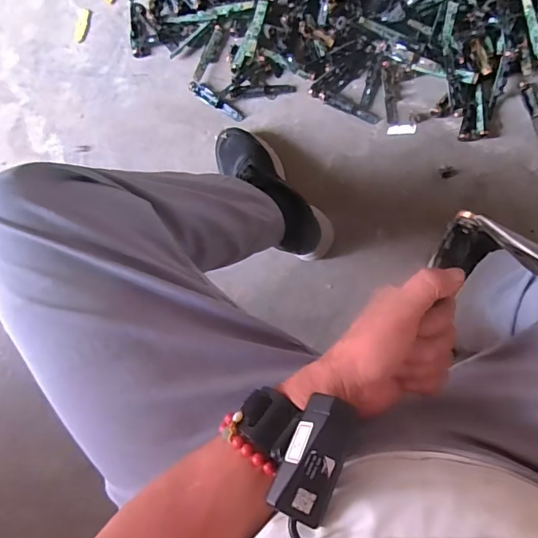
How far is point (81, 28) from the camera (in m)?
0.79
